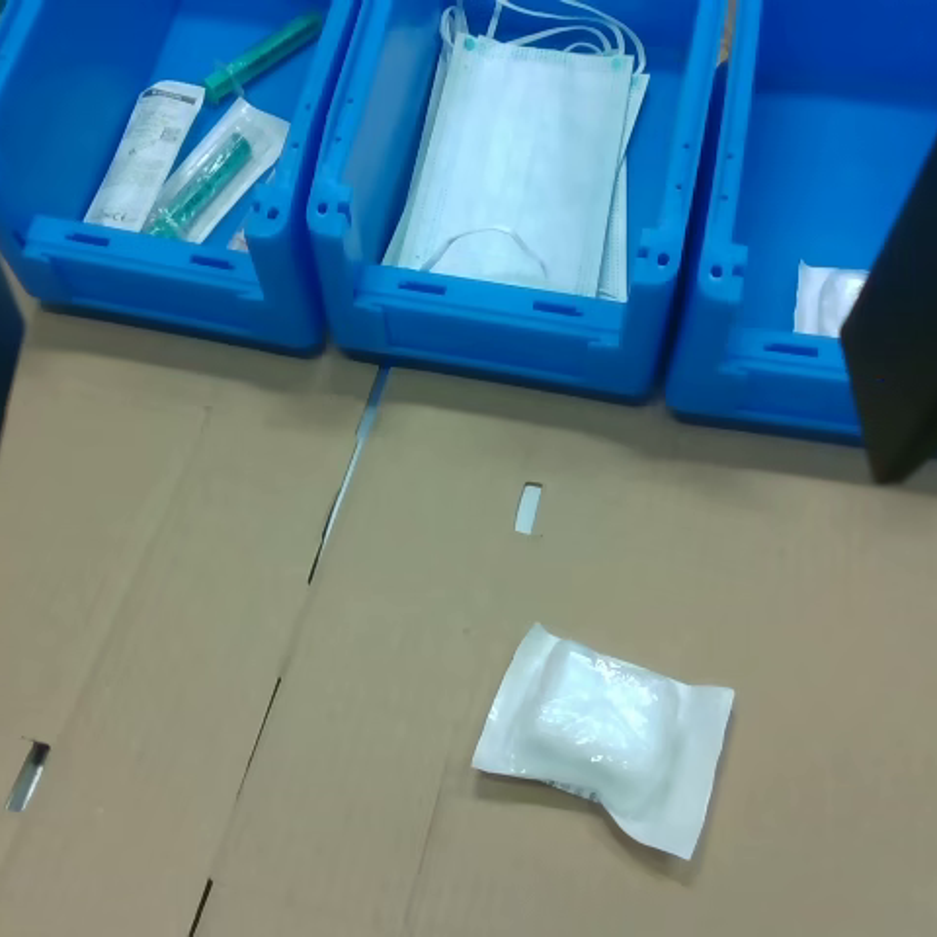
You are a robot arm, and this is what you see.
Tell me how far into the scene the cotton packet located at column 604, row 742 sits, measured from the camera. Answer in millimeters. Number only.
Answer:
432
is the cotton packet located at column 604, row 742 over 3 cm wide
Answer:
Yes.
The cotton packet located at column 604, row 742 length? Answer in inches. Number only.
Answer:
3
